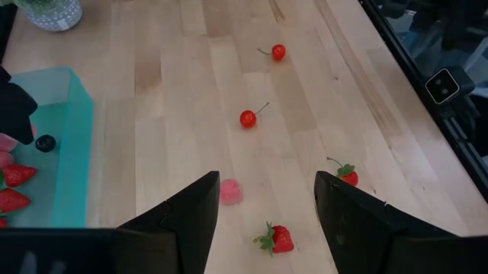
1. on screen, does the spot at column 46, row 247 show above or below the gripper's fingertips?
below
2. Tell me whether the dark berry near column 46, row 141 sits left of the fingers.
yep
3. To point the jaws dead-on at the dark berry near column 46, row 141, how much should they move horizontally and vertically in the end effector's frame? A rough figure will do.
left 31 cm; down 7 cm
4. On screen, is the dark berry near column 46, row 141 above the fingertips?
yep
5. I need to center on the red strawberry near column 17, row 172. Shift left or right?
left
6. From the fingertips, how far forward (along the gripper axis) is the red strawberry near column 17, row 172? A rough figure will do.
20 cm
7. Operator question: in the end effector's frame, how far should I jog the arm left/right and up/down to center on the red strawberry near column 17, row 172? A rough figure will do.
left 32 cm; down 10 cm
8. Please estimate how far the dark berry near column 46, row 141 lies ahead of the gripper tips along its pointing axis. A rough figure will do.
24 cm
